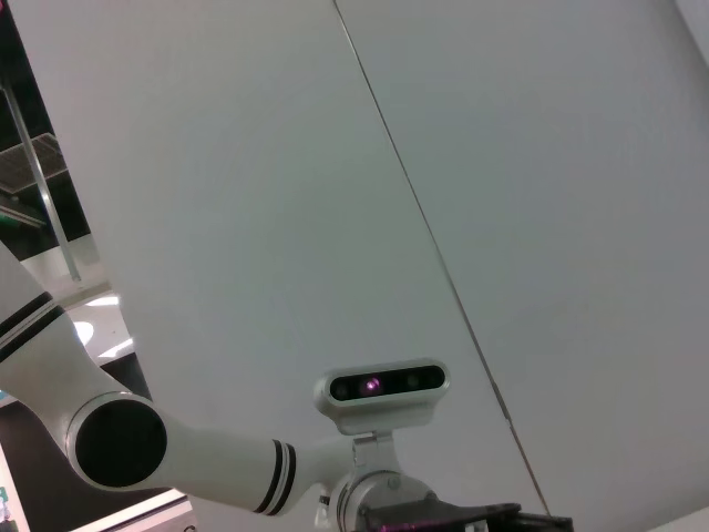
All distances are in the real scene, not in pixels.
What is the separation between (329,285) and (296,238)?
0.240ft

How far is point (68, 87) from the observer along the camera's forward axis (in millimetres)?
878

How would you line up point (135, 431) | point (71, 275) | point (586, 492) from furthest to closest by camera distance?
point (71, 275), point (586, 492), point (135, 431)

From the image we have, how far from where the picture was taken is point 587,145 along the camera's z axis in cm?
83.6

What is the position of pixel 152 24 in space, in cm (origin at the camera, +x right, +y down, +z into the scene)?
(-27.0, -31.3, 87.3)

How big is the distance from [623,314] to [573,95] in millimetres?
276

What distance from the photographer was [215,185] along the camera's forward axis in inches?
33.84

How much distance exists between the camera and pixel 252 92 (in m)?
0.86

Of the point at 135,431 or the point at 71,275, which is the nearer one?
the point at 135,431

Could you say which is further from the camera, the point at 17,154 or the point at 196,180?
the point at 17,154

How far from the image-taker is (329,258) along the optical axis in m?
0.85

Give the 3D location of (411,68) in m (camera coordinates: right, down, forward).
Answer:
(0.063, -0.253, 0.853)

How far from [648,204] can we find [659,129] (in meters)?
0.09

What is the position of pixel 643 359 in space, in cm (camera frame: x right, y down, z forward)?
(33.9, 11.1, 81.6)

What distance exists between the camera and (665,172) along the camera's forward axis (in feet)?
2.71

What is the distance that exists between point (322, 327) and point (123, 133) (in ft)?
1.18

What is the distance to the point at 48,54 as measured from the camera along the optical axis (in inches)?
34.73

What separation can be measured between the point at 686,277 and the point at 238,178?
1.854 ft

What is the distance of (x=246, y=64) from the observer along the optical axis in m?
0.86

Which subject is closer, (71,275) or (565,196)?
(565,196)

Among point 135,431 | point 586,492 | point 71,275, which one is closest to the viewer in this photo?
point 135,431

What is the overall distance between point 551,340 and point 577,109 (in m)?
0.29

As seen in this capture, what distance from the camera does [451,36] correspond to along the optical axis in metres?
0.85
